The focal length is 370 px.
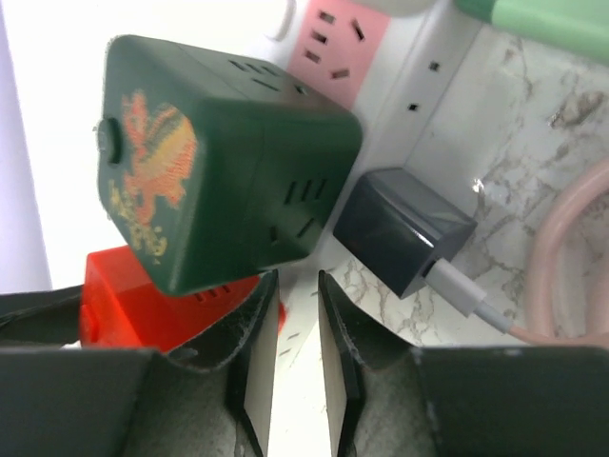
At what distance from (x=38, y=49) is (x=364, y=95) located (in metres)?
0.557

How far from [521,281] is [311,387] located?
0.399 ft

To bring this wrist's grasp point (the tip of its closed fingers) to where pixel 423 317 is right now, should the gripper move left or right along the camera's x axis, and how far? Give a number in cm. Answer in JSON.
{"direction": "right", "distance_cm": 4.9}

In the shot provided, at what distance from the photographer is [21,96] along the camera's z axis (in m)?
0.597

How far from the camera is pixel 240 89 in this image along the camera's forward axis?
0.305 ft

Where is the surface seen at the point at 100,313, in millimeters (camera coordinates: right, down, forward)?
(-78, 32, 142)

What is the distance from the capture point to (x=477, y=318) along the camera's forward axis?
0.423ft

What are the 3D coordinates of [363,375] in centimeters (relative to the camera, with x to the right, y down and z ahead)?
(0.9, 2.2, 5.5)

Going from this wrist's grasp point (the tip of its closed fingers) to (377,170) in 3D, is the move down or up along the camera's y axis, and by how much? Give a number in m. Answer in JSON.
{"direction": "up", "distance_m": 0.040}

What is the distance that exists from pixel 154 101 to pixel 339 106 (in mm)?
57

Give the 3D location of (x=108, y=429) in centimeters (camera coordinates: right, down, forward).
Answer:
(-1.6, 1.7, 3.1)

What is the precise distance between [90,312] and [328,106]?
0.121 m

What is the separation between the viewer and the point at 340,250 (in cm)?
16.0

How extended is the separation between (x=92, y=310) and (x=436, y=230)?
0.436ft

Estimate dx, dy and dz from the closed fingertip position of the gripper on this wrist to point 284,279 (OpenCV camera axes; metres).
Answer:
(-0.006, 0.000, 0.008)

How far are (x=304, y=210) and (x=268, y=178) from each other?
22 mm

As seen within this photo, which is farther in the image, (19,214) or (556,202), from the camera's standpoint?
(19,214)

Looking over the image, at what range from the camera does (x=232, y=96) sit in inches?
3.38

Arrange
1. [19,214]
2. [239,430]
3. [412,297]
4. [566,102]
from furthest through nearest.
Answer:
1. [19,214]
2. [412,297]
3. [566,102]
4. [239,430]

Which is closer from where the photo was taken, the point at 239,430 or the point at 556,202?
the point at 239,430

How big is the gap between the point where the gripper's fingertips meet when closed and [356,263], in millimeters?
30

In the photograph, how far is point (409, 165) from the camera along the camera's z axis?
13.9 cm

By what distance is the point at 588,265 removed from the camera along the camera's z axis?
104mm

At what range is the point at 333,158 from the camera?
0.107 metres

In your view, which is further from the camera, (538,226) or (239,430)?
(538,226)

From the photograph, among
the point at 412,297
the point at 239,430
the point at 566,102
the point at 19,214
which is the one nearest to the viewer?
the point at 239,430

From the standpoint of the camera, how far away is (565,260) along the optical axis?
10.8 centimetres
